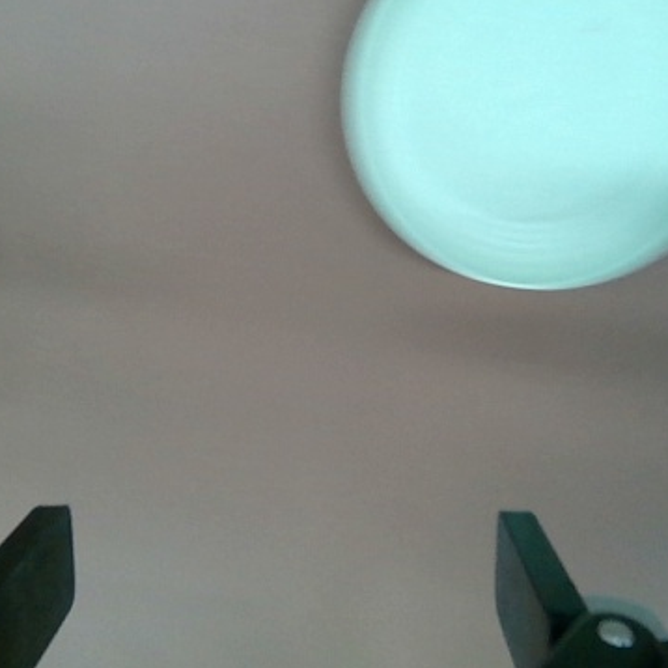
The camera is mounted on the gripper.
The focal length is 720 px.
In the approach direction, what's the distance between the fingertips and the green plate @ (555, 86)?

It's 28.0cm.

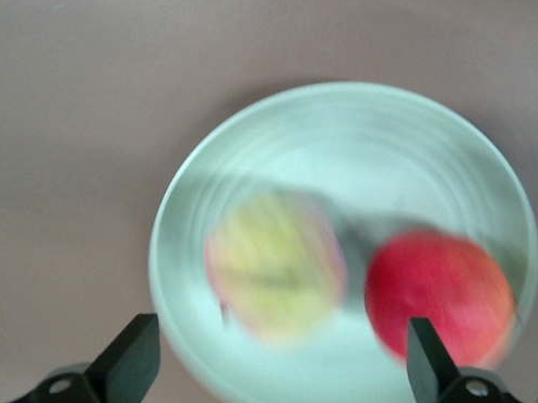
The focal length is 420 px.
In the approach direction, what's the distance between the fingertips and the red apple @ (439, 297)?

It's 4.0cm.

